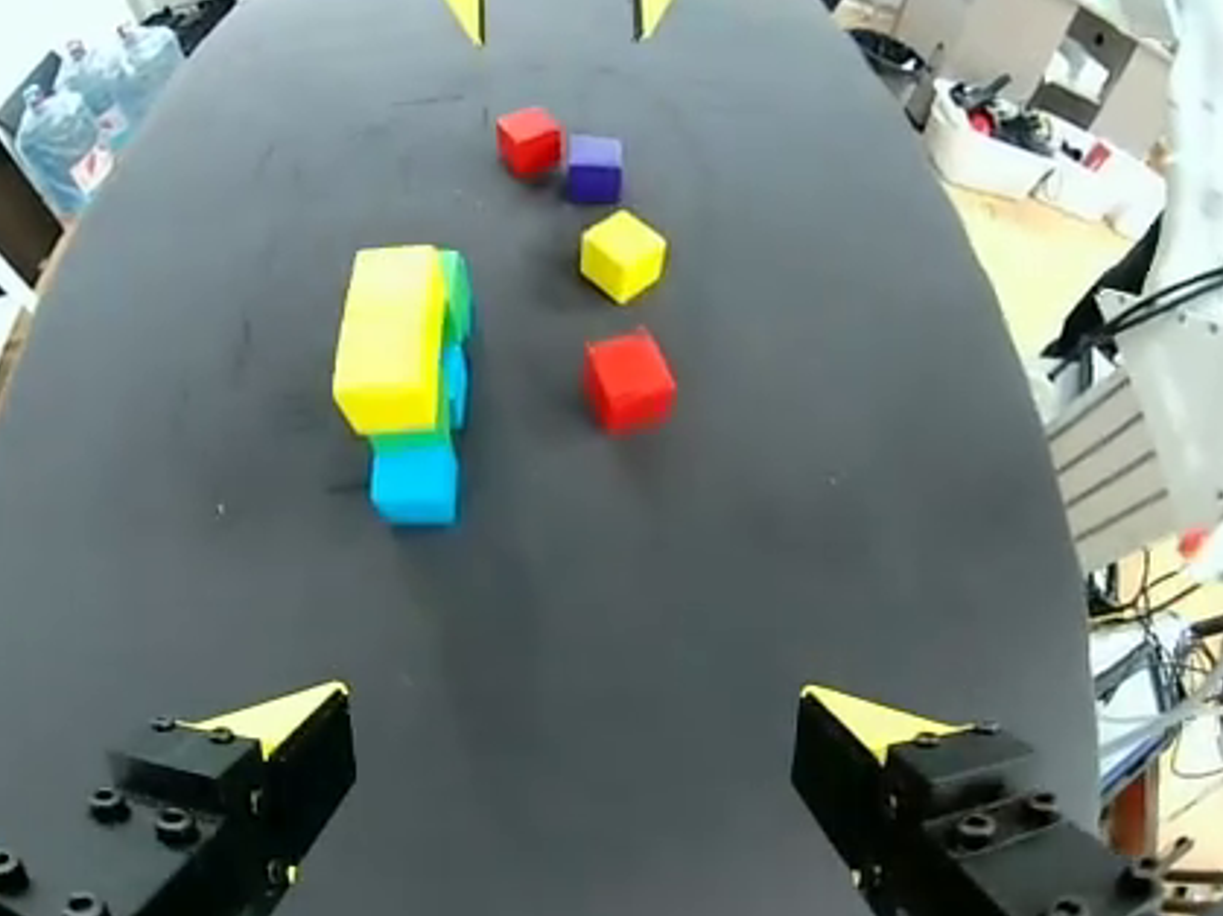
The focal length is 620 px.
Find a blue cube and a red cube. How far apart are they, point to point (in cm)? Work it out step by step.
Blue cube: at (415, 471), depth ~ 24.1 cm
Red cube: at (631, 386), depth ~ 25.8 cm
Gap across the image ~ 9.5 cm
Depth gap = 25.8 - 24.1 = 1.7 cm
Distance = sqrt(gap across the image**2 + depth gap**2) = sqrt(9.5**2 + 1.7**2) = 9.7 cm
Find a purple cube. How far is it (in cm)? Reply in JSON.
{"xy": [591, 182], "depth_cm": 32.4}
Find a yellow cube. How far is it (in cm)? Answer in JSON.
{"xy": [623, 252], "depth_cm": 28.6}
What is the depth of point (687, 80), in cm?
40.3
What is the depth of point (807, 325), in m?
0.309
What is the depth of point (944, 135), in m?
1.391
